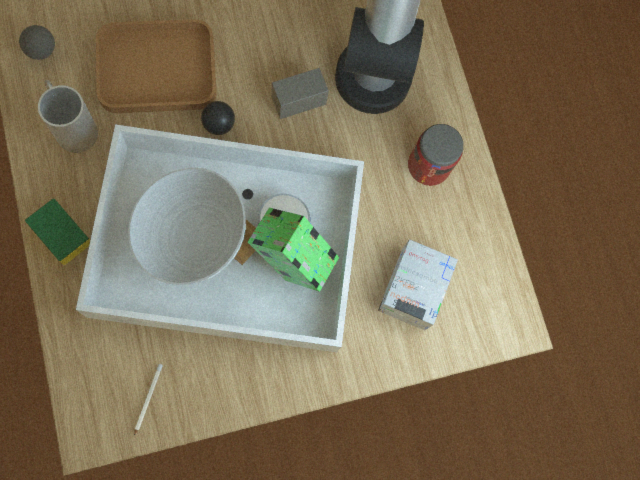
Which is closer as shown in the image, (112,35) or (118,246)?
(118,246)

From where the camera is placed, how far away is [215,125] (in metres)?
1.283

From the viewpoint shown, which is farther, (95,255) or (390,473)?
(390,473)

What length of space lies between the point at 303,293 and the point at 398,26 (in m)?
0.443

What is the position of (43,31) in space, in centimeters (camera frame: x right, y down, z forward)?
(-45.9, -34.6, 129.8)

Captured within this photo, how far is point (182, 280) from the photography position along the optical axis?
1.177m

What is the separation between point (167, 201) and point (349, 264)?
0.303m

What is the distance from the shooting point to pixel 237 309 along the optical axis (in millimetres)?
1254

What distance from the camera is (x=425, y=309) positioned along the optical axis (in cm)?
121.1

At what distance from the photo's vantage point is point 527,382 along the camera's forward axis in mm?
2090

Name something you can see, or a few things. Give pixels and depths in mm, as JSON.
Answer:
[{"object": "sponge", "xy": [58, 231], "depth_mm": 1232}, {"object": "jar", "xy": [435, 154], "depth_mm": 1235}]

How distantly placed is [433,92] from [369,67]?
19.0cm

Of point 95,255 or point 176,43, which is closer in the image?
point 95,255

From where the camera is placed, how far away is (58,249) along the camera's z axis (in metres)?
1.225

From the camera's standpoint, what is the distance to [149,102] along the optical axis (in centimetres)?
133.1

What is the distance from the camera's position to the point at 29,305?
80.48 inches

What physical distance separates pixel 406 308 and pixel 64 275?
0.546 meters

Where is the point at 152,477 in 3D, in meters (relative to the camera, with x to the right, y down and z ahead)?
(-0.420, 0.595, 1.960)
